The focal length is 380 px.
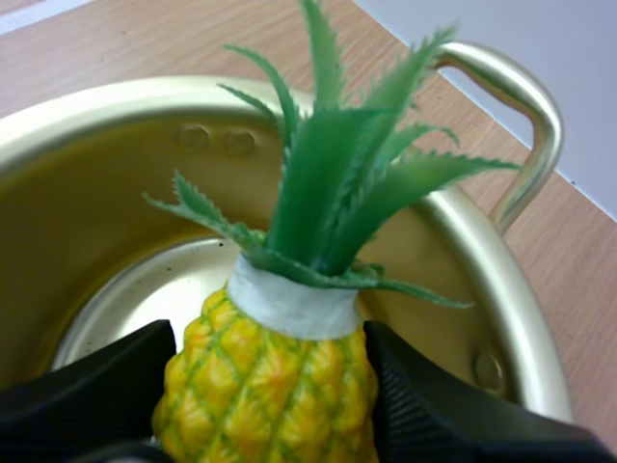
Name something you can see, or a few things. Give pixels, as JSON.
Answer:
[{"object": "yellow plastic pineapple", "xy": [274, 386]}, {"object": "looped handle", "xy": [549, 131]}]

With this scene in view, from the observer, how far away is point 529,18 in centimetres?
23.9

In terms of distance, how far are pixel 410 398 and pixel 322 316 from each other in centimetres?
2.6

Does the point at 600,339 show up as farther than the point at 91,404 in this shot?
Yes

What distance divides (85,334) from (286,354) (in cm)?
8.9

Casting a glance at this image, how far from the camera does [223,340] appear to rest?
8.6 cm

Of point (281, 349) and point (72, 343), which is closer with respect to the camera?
point (281, 349)

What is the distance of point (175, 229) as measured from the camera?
0.477 ft

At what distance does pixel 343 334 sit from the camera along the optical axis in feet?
0.305

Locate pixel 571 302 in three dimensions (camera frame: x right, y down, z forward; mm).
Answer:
(119, 31, 170)

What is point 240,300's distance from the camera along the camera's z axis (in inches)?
3.63

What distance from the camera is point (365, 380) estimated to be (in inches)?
3.68

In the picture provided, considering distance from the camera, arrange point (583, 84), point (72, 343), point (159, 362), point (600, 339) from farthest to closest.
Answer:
point (583, 84)
point (600, 339)
point (72, 343)
point (159, 362)

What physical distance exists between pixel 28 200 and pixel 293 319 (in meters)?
0.081

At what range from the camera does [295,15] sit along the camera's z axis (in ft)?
0.696

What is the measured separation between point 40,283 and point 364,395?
10.6cm

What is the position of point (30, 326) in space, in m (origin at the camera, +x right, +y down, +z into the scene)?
(-0.091, 0.029, 0.119)

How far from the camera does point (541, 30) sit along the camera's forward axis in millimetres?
236
